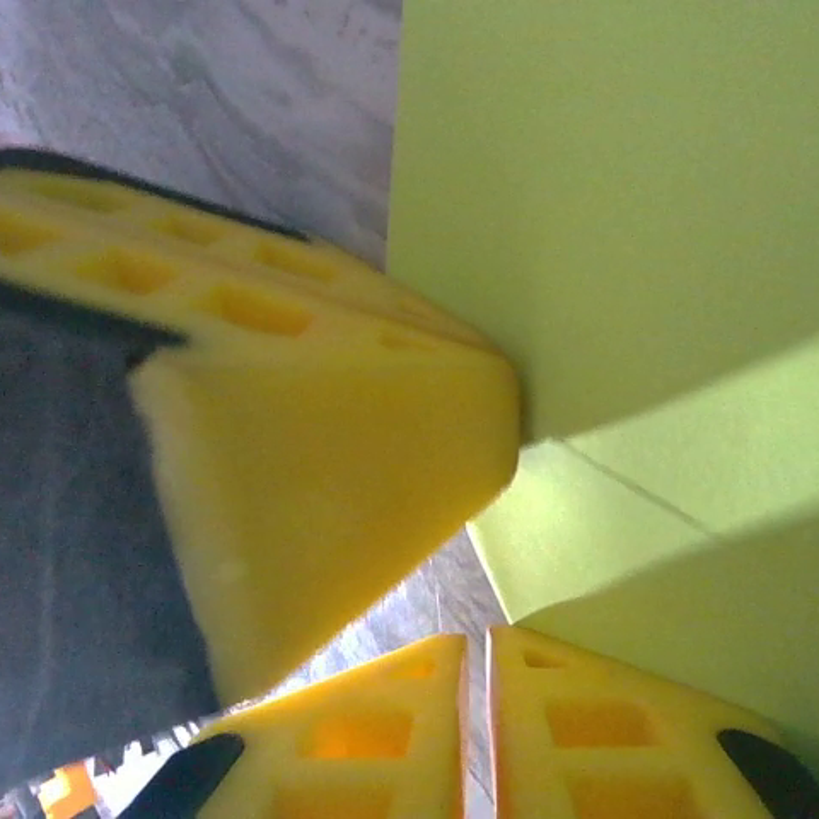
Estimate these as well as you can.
lateral gap from the fingertips to the paper seen at (695, 258) - right 1.8 centimeters
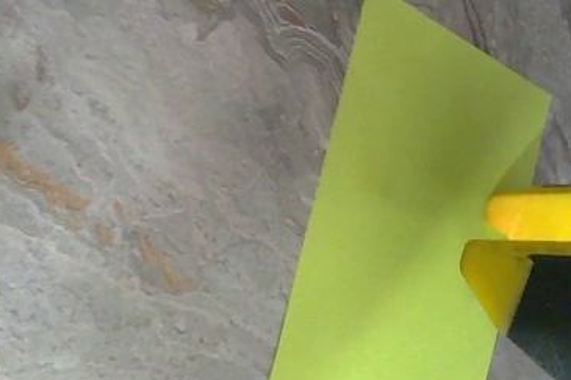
lateral gap from the fingertips to the sheet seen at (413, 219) - right 6.0 centimeters
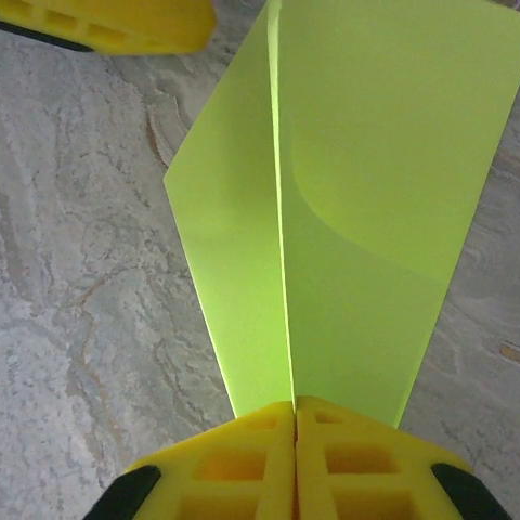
lateral gap from the fingertips to the sheet seen at (378, 185) - right 2.5 centimeters
